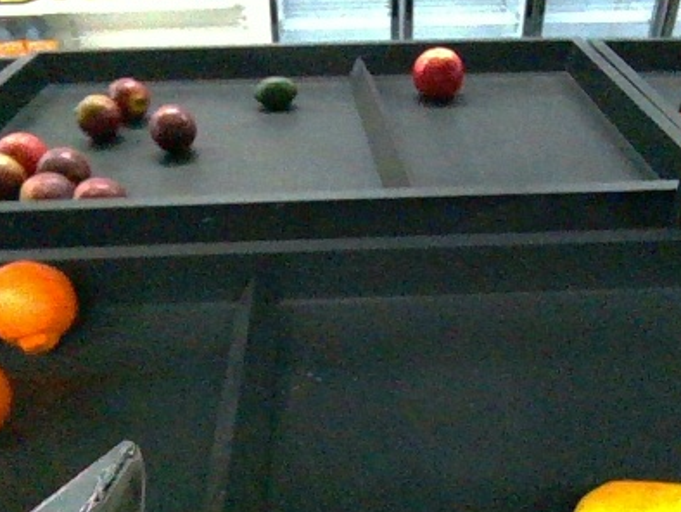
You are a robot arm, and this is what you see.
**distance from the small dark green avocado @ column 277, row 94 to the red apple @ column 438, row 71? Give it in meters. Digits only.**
0.32

